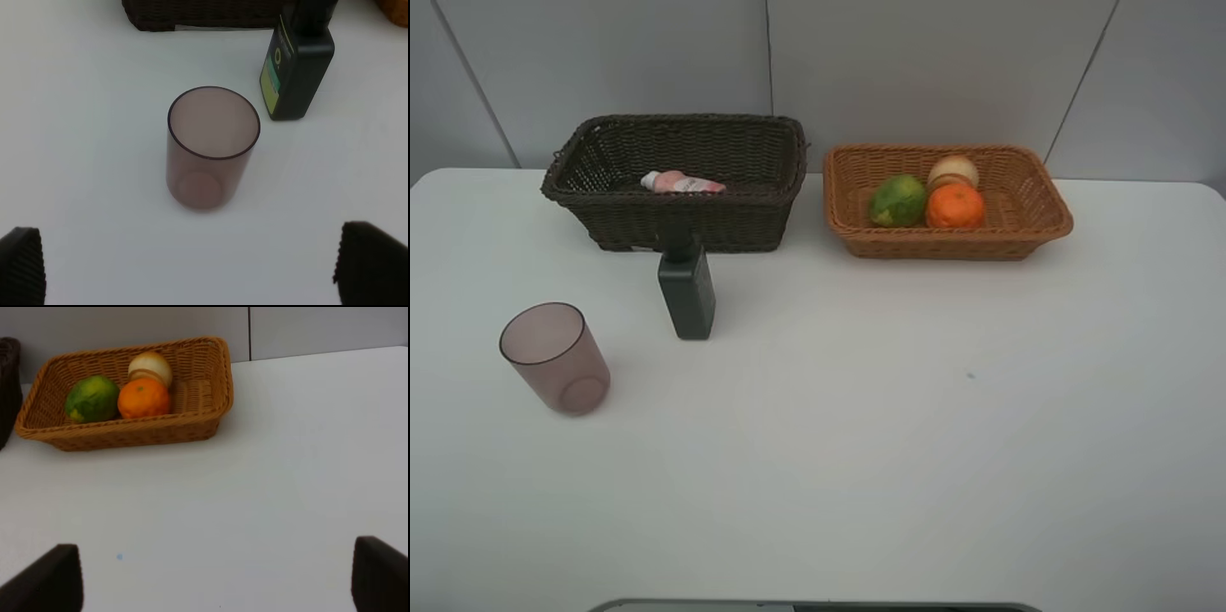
How far laterally do the gripper fingers have to travel to be aligned with the cup at 213,147? Use a full sentence.
=> The arm's lateral step to align the jaws with the cup at 213,147 is 30 mm right.
How far ahead of your fingertips is the cup at 213,147, counting only the way the gripper faces? Use a full sentence.
=> Moving straight along its axis, the tool tip reaches the level of the cup at 213,147 after 261 mm.
